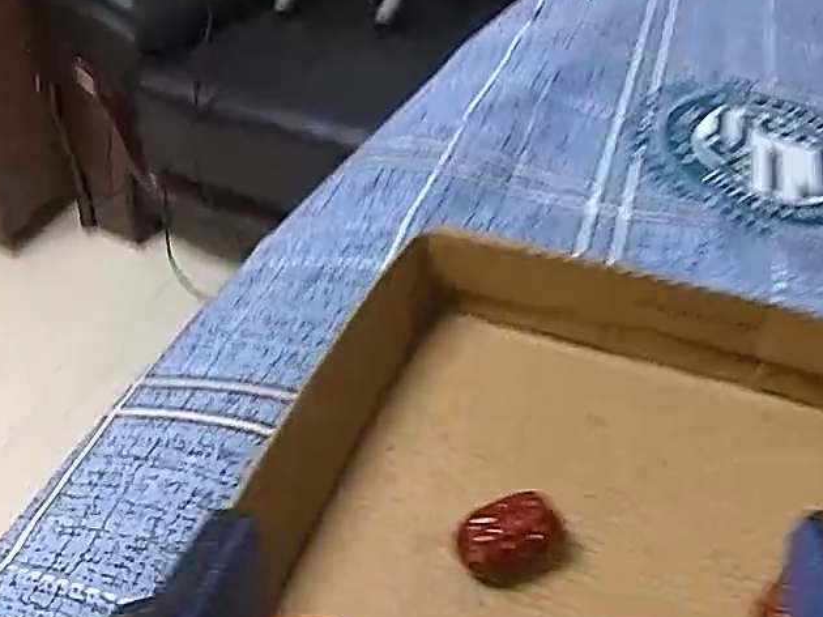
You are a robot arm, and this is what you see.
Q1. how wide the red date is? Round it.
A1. 3 cm

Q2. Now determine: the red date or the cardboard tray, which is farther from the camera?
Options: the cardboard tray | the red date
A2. the cardboard tray

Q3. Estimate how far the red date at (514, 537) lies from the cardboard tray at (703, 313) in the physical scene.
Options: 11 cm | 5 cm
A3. 11 cm

